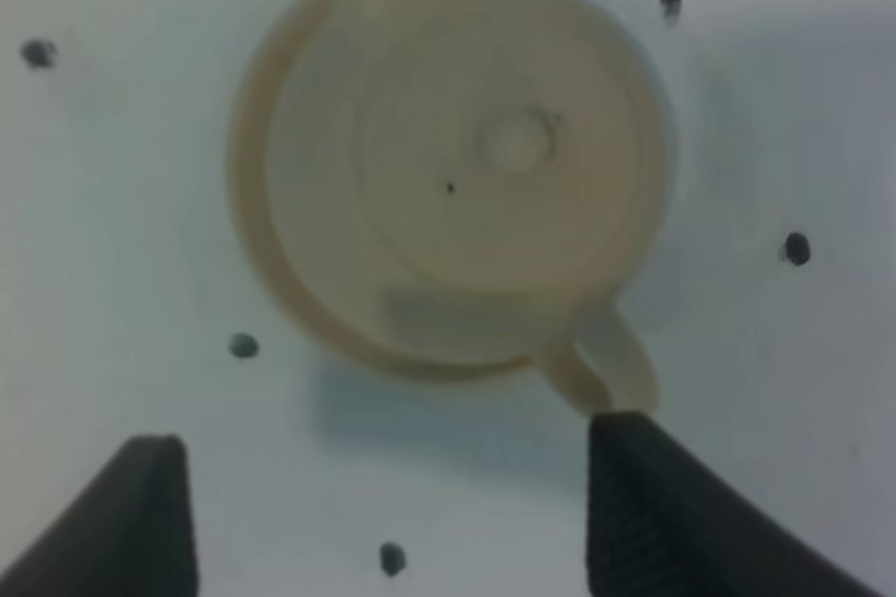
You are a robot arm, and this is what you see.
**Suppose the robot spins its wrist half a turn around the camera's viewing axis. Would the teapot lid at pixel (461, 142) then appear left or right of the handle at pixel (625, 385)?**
right

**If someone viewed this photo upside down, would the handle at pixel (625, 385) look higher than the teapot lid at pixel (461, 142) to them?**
yes

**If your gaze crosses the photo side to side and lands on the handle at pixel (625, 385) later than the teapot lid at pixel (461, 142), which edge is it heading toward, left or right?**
right

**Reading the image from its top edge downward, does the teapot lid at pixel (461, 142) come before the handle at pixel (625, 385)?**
yes

